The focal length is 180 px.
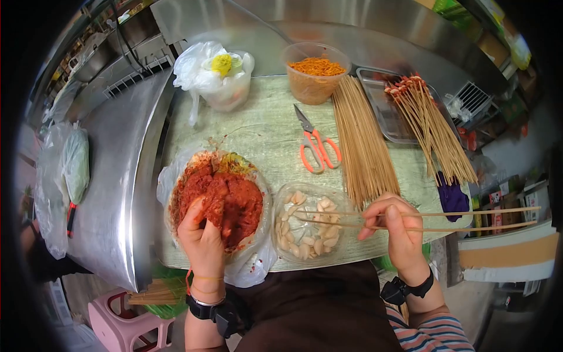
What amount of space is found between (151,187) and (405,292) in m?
0.565

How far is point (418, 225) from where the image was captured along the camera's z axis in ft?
0.573

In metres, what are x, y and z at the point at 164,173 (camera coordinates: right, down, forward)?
(-0.292, -0.029, 0.345)

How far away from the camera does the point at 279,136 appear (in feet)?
1.394

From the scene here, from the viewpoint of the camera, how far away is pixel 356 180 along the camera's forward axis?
0.393 meters

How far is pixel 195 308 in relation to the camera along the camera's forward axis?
20.6 centimetres

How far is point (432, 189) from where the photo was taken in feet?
1.321

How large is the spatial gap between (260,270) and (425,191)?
46.6 centimetres

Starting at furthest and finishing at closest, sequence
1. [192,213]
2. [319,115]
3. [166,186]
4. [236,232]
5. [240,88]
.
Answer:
[319,115] → [240,88] → [166,186] → [236,232] → [192,213]

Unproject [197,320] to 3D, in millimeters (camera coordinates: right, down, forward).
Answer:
(-152, 220, 205)

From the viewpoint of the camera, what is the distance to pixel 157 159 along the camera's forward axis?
0.364 meters

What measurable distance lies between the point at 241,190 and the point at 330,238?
0.632ft

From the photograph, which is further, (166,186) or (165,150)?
(165,150)

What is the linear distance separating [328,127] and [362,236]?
0.992 ft

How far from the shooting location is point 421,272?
0.194m

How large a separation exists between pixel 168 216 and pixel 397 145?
1.937ft

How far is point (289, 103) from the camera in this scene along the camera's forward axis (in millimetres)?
457

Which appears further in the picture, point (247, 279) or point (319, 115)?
point (319, 115)

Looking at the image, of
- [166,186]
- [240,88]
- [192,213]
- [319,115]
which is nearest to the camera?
[192,213]

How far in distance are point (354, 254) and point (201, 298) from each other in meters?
0.310

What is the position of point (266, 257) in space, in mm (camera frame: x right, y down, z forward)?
(-46, 137, 326)

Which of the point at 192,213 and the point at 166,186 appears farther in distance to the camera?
the point at 166,186

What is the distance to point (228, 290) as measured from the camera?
1.301 ft
